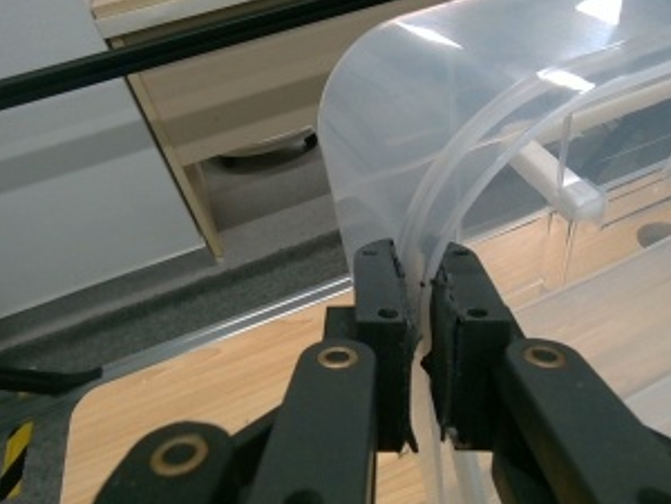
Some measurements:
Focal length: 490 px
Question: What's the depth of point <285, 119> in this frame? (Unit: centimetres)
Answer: Approx. 137.4 centimetres

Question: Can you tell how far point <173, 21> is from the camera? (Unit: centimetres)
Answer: Approx. 110.8 centimetres

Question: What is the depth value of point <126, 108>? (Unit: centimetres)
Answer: Approx. 119.1 centimetres

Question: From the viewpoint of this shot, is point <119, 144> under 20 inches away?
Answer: Nope

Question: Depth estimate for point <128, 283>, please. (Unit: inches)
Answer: Approx. 57.4 inches

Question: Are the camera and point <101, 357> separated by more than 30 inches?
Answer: Yep

